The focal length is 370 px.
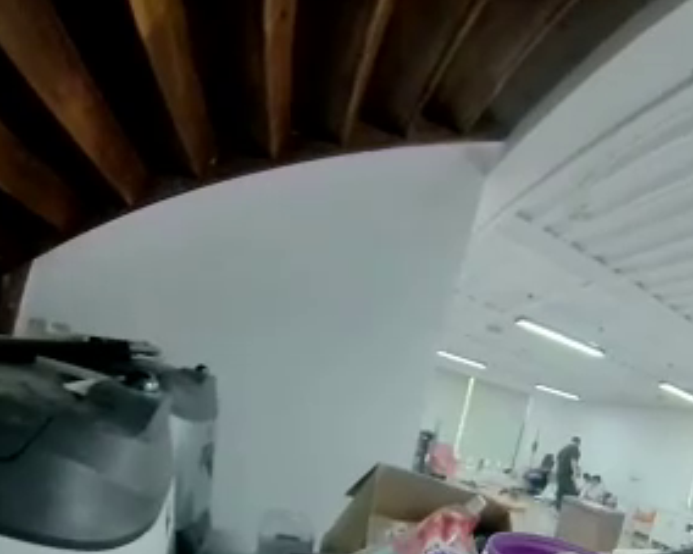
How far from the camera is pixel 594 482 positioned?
388.9 centimetres

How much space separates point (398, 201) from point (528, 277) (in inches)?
75.81

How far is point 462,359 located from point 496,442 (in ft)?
4.474

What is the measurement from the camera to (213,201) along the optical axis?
1577mm

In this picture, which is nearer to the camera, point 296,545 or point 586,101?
point 296,545

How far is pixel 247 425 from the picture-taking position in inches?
55.60

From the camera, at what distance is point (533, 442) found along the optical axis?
4.385m

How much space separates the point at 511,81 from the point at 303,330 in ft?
4.447

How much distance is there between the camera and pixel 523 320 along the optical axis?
12.283ft

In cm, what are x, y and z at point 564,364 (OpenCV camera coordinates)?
(283.5, 102.3, 422.7)

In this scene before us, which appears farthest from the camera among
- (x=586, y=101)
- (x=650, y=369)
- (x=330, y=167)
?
(x=650, y=369)

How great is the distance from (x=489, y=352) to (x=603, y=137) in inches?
148.68

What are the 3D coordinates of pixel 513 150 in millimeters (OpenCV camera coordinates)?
(708, -621, 1646)

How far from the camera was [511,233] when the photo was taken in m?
2.375

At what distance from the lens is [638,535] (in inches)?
128.89

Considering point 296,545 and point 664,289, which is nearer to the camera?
point 296,545

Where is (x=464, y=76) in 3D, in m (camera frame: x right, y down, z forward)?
(0.399, -0.807, 1.442)

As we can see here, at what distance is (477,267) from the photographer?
3.323 meters

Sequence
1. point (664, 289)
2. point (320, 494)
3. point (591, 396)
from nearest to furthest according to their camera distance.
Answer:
point (320, 494), point (664, 289), point (591, 396)

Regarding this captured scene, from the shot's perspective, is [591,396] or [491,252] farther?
[591,396]

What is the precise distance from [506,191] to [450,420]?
3829 mm

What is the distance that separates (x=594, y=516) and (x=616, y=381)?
1.952 metres

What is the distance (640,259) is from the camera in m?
2.212
